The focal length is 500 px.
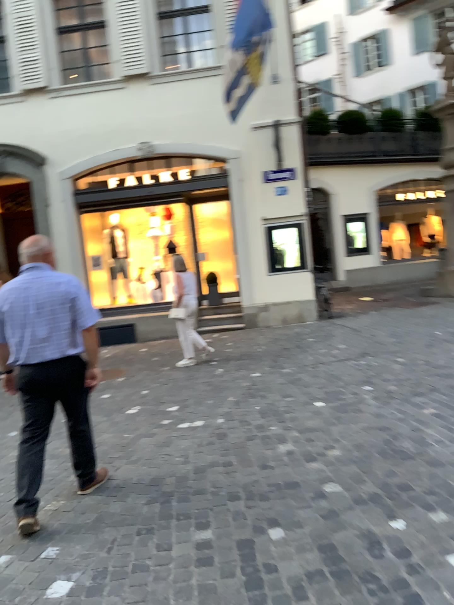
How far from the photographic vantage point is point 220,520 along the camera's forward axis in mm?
2676

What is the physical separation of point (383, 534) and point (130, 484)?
1.65 metres

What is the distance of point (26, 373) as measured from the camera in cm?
289

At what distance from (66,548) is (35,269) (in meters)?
1.55

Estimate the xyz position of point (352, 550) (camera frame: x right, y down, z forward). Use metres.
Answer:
(0.57, 1.14, 2.26)

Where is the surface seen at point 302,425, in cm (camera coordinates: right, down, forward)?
(60, 101, 392)

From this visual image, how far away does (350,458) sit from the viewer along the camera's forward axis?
10.5ft

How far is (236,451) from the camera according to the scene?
3592 millimetres

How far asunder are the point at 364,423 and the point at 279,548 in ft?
5.45

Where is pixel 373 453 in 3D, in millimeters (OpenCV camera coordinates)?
(946, 1011, 3223)

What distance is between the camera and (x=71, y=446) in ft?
10.6

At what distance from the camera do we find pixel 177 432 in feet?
13.8

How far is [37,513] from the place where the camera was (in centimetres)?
302

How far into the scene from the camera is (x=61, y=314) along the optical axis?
2943mm

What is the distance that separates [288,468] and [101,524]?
1169mm

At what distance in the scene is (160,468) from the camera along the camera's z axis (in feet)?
11.4
